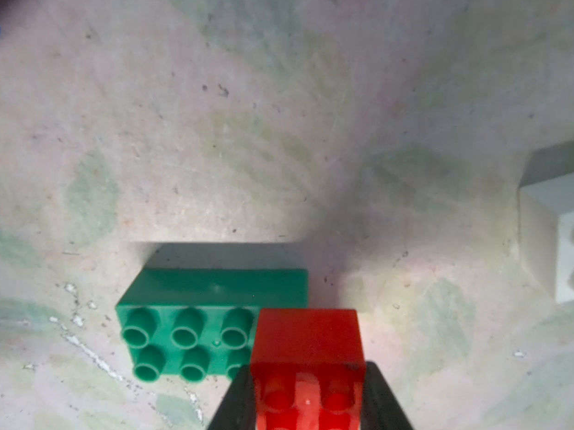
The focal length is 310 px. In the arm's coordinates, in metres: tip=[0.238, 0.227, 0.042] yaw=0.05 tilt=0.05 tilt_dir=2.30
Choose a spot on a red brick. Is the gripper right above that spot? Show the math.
Red brick: at (308, 336)
Spot straight below the gripper: (302, 373)
Offset right in the image ≈ 0.002 m
Offset up in the image ≈ 0.017 m
Image right, in the arm's axes = (cos(yaw), sin(yaw)) = (cos(0.05), sin(0.05)) = (0.999, 0.050)
Image up, in the arm's axes = (-sin(yaw), cos(yaw)) = (-0.050, 0.999)
Move = offset right × image right + offset up × image up = 0.002 × (0.999, 0.050) + 0.017 × (-0.050, 0.999) = (0.001, 0.017) m
New position = tip + move = (0.238, 0.227) + (0.001, 0.017) = (0.239, 0.244) m
Length of the move = √(0.001² + 0.017²) = 0.017 m
Lined up (within 0.02 m)? 0.017 < 0.02, so yes
